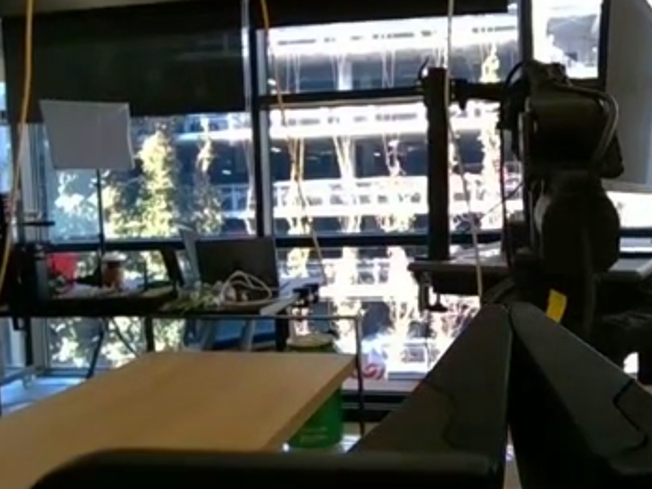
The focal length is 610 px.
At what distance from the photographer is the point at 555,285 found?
45.1 cm

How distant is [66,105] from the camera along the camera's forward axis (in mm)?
3447

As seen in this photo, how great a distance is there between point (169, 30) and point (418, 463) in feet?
12.29

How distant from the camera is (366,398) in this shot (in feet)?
2.65

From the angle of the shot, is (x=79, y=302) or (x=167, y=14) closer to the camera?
(x=79, y=302)

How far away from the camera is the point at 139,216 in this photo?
3.60m

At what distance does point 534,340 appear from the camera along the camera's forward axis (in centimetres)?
8.4

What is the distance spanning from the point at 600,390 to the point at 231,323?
2892 mm

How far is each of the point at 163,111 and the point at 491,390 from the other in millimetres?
3653

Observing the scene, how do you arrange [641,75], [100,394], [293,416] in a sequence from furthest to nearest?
[641,75] → [100,394] → [293,416]

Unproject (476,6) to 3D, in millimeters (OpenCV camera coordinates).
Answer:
(768, -1219, 2986)

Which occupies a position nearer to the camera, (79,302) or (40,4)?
(79,302)

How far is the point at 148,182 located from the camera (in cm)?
357.5

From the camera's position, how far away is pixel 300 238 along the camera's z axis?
11.094 feet

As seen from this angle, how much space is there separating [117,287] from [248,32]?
1486 millimetres

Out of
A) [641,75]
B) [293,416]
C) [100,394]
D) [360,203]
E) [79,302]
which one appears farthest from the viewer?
[360,203]

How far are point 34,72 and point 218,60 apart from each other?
3.574 ft

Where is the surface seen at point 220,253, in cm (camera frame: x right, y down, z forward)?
(-45.6, 4.0, 282.4)

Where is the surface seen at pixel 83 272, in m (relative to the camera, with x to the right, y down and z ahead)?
(-1.175, 0.136, 3.238)

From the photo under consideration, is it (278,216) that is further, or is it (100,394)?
(278,216)

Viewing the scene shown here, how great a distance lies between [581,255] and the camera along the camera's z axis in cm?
43.0

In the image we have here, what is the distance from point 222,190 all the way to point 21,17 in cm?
151.0

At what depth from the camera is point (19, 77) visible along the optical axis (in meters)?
3.71
